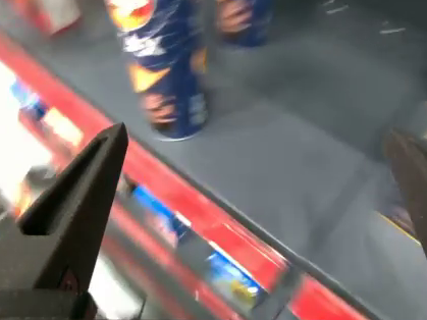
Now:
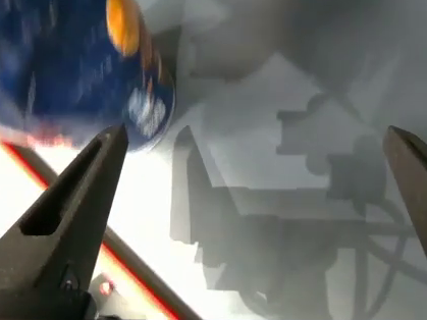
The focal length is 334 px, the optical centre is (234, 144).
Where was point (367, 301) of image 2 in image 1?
[300, 179]
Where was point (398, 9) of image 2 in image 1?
[307, 54]
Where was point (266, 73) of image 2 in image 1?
[238, 82]
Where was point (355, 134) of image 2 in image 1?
[287, 106]
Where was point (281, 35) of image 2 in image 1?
[246, 66]
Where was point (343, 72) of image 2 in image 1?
[279, 81]
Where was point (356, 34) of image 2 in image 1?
[285, 65]
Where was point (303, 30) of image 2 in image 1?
[257, 64]
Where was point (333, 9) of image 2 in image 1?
[272, 56]
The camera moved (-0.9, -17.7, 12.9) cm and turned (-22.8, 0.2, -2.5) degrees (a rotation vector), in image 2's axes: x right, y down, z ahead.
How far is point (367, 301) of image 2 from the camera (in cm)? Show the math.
Same point in image 1: (300, 179)
Lens distortion: small
With the camera's turn undone = (300, 179) rotated by (22.8, -0.2, 2.5) degrees = (303, 46)
Parallax in y = 46 - 301 = -255 px
Pixels from centre = 46 - 144 = -98 px
Depth = (focal length * move down - pixels from centre * move ahead) / parallax = (334 * (-17.7) - (-98) * 12.9) / (-255) = (-5911.8 - (-1264.2)) / (-255) = -4647.6 / (-255) = 18.2 cm
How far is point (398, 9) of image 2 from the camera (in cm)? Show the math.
Same point in image 1: (307, 54)
Lens distortion: small
With the camera's turn undone = (307, 54) rotated by (22.8, -0.2, 2.5) degrees = (330, -111)
Parallax in y = -111 - 9 = -120 px
Pixels from centre = -111 - 144 = -255 px
Depth = (focal length * move down - pixels from centre * move ahead) / parallax = (334 * (-17.7) - (-255) * 12.9) / (-120) = (-5911.8 - (-3289.5)) / (-120) = -2622.3 / (-120) = 21.9 cm
